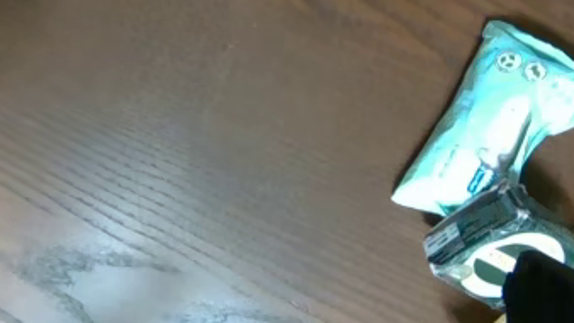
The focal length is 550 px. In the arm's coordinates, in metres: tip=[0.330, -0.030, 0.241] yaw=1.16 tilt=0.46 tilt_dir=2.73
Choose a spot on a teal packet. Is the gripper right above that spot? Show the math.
Teal packet: pixel (528, 96)
Spot straight below the gripper: (231, 146)
Offset right in the image ≈ 0.169 m
Offset up in the image ≈ 0.033 m
Image right, in the arm's axes = (cos(yaw), sin(yaw)) = (cos(1.16), sin(1.16)) = (0.399, 0.917)
Image up, in the arm's axes = (-sin(yaw), cos(yaw)) = (-0.917, 0.399)
Move = offset right * image right + offset up * image up = 0.169 * (0.399, 0.917) + 0.033 * (-0.917, 0.399) = (0.037, 0.168) m
Target = tip + move = (0.330, -0.030) + (0.037, 0.168) = (0.367, 0.138) m
Length of the move = sqrt(0.037^2 + 0.168^2) = 0.172 m
Lined up (within 0.02 m)? 0.172 >= 0.02, so no
